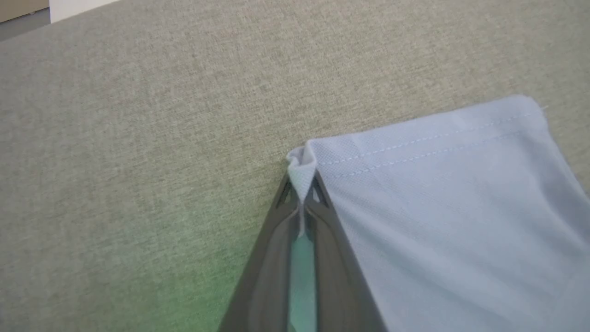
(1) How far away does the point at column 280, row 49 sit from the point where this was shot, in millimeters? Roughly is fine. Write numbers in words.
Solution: Ninety-eight millimetres
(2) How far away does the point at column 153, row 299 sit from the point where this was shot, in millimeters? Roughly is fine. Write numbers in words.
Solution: Seventy-seven millimetres
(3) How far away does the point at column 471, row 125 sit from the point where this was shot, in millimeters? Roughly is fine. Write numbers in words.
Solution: One hundred four millimetres
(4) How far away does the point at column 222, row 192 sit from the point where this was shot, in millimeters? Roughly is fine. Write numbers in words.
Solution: Eighty-five millimetres
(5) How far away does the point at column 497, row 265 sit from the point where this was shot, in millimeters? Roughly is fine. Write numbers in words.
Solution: Ninety-five millimetres
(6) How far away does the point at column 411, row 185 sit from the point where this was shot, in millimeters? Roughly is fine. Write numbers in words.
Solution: One hundred two millimetres
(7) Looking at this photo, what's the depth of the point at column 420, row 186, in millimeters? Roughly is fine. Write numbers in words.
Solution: One hundred two millimetres
